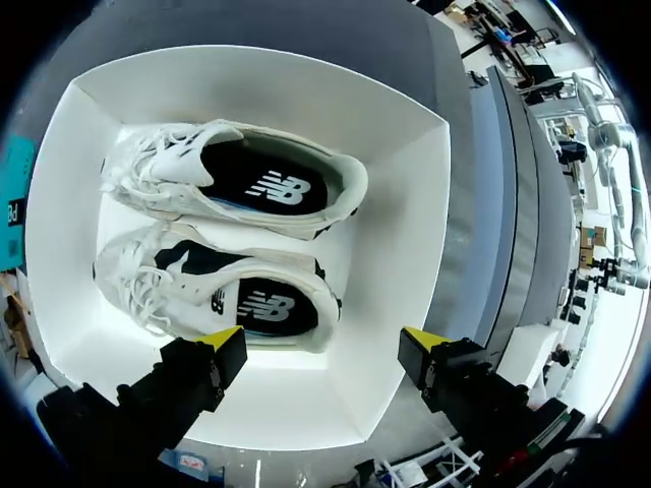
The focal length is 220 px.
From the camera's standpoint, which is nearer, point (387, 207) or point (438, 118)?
point (438, 118)

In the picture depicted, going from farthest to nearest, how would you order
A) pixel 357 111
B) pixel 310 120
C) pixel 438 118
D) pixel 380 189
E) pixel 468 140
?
pixel 468 140, pixel 380 189, pixel 310 120, pixel 357 111, pixel 438 118

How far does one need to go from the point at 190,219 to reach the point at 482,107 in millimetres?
670

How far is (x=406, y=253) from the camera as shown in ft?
0.557

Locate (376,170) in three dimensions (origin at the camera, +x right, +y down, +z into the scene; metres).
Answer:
(0.064, -0.095, 0.242)

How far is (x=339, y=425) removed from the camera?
0.168 metres

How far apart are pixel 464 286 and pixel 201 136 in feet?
1.473

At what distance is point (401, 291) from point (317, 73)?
180 millimetres

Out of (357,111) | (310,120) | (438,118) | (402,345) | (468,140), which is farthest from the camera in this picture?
(468,140)

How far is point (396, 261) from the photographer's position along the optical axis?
0.181 meters

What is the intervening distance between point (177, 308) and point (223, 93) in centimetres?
19.2

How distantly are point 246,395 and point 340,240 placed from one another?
218 millimetres

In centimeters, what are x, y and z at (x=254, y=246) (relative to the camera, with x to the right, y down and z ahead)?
(-7.9, -0.3, 23.8)

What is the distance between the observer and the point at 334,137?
0.215 meters

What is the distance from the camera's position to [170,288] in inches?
5.59

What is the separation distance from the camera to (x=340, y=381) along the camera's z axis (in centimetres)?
23.2

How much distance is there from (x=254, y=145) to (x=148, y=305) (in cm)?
17.5

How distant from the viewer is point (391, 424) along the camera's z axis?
0.410 metres

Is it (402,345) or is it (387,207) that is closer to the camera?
(402,345)

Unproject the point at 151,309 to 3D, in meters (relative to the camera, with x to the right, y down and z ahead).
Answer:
(-0.147, 0.051, 0.133)

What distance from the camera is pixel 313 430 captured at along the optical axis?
15.7 centimetres

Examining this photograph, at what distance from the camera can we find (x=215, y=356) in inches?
2.66

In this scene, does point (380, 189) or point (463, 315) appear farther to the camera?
point (463, 315)
